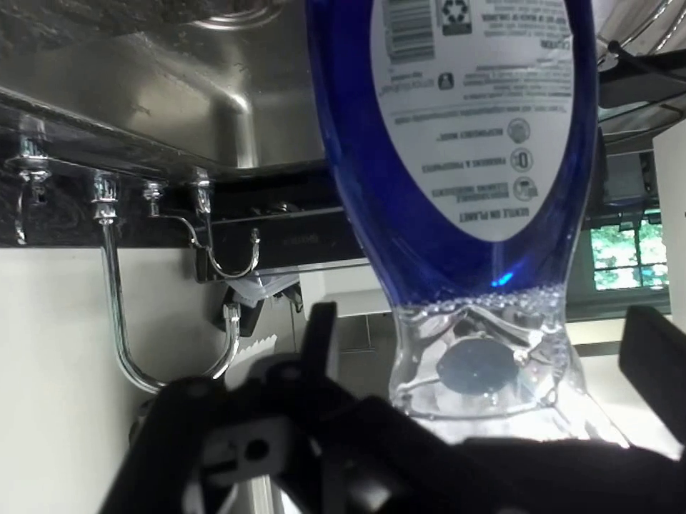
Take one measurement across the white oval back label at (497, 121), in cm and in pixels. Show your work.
True span ≈ 6.7 cm
Endpoints: (384, 121), (570, 121)
Apparent span = 570 − 384 = 186 px
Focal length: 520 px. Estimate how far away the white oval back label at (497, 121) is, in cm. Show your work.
Depth = focal length × true span / apparent span = 520 × 6.7 / 186 = 18.7 cm
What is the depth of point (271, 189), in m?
0.885
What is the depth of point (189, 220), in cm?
82.8
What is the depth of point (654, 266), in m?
5.603
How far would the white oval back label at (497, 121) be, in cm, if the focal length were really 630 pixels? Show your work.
Depth = focal length × true span / apparent span = 630 × 6.7 / 186 = 22.7 cm
